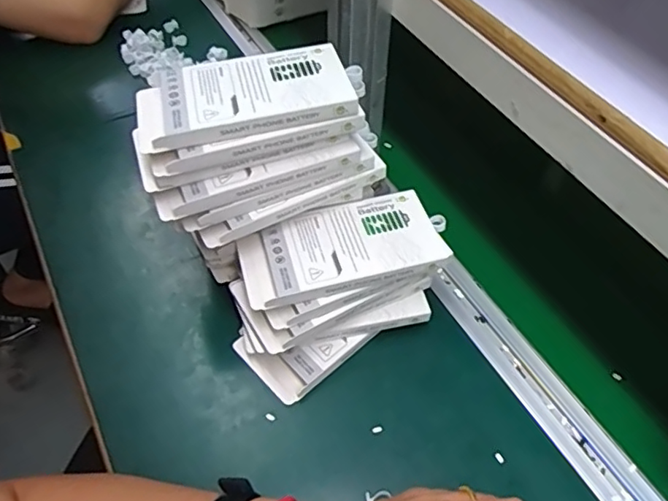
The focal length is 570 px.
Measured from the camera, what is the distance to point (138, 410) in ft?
1.436

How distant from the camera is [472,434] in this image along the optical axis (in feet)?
1.414

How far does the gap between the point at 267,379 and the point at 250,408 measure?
2.6 centimetres

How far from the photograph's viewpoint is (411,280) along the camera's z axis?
45.0cm

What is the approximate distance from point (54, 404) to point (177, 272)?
0.836 metres

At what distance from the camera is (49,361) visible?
1.192 metres

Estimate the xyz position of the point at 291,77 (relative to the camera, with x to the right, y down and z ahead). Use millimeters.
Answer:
(-31, -125, 414)

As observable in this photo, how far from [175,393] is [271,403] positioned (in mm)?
75

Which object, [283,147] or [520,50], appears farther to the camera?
[283,147]

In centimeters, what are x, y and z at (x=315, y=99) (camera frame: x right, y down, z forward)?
(-1.3, -10.4, 39.2)

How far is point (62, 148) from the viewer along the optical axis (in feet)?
2.105

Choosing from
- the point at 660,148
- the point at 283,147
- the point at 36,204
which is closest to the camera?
the point at 660,148

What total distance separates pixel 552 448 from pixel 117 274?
392mm

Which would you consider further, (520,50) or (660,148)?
(520,50)

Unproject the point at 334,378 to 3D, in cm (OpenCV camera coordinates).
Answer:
(0.1, 10.3, 45.7)

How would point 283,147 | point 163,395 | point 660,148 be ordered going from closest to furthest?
1. point 660,148
2. point 283,147
3. point 163,395

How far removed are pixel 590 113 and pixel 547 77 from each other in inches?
1.45

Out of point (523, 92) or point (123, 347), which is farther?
point (123, 347)

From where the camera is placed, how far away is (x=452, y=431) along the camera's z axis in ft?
1.422

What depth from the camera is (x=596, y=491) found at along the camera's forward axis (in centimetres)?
40.8

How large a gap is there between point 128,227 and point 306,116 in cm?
25.2

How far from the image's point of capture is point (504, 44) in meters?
0.368

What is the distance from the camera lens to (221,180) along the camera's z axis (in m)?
0.412
